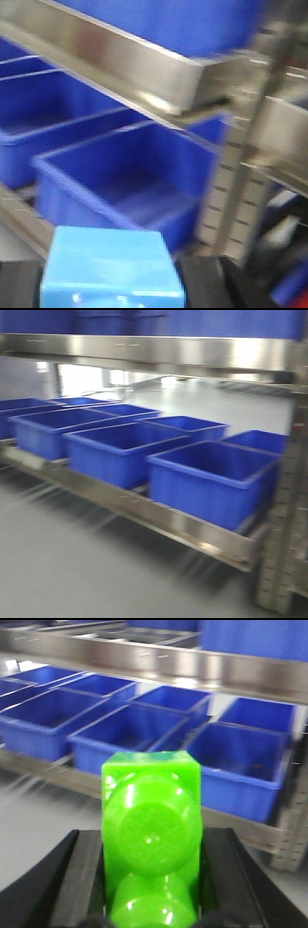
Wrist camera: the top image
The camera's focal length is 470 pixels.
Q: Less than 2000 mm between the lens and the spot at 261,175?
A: Yes.
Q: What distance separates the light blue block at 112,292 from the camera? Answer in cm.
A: 9.8 cm.
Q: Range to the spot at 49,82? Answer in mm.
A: 1657 mm.
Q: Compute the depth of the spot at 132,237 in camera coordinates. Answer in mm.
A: 123 mm.
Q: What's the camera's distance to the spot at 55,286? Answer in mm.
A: 96 mm.
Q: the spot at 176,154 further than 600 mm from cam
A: Yes.
